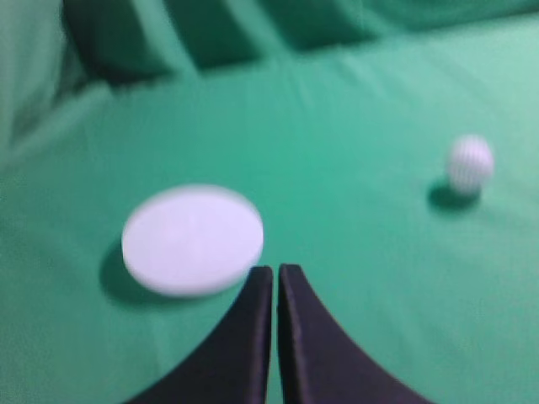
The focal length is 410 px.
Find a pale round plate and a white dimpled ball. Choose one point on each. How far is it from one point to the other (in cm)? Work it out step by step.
Pale round plate: at (194, 239), depth ~ 35.4 cm
White dimpled ball: at (470, 164), depth ~ 35.7 cm
Gap in the image plane ~ 24.5 cm
Depth gap = 35.7 - 35.4 = 0.3 cm
Straight-line distance = sqrt(gap in the image plane**2 + depth gap**2) = sqrt(24.5**2 + 0.3**2) = 24.5 cm
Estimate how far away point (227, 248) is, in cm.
34.2
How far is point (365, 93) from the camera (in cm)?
56.5
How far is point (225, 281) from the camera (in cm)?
31.5
